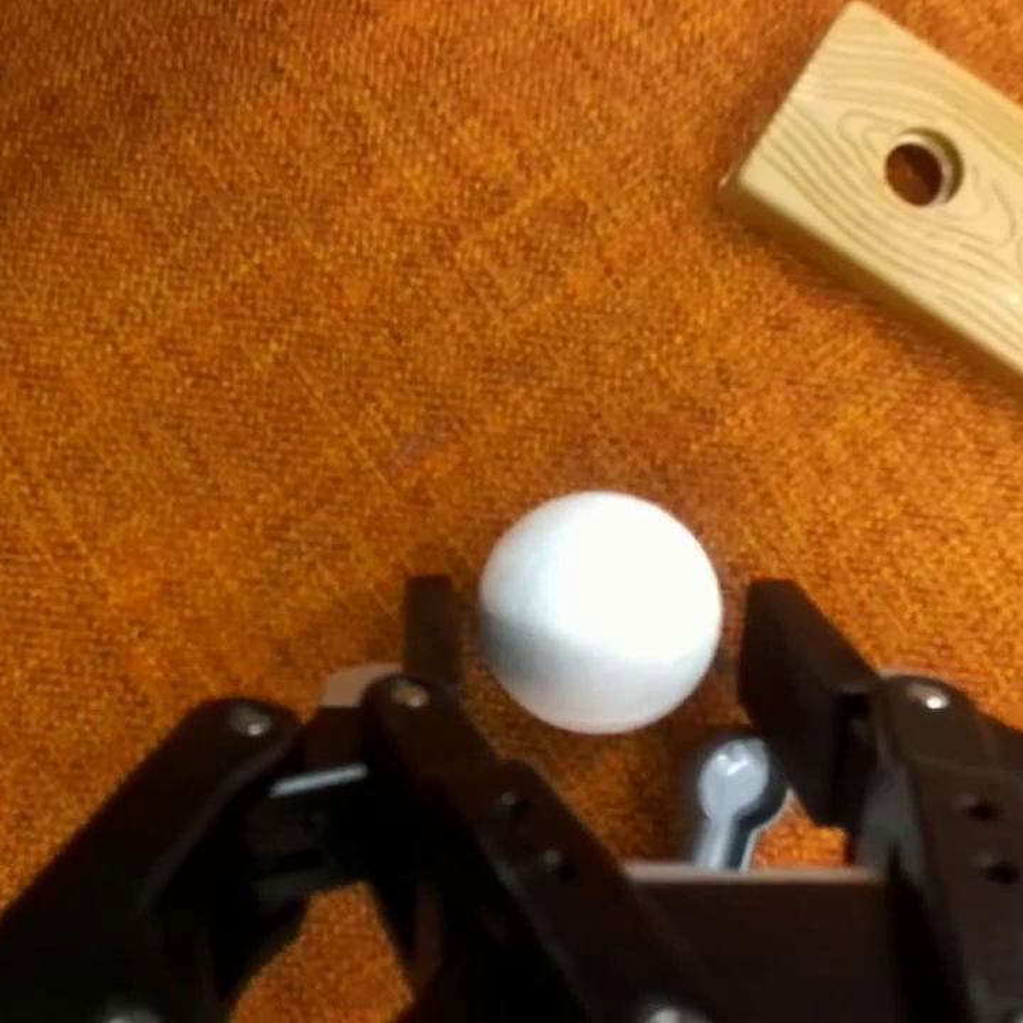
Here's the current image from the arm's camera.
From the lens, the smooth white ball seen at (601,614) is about 0.153 meters away.
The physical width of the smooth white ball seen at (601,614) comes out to 0.037 meters.
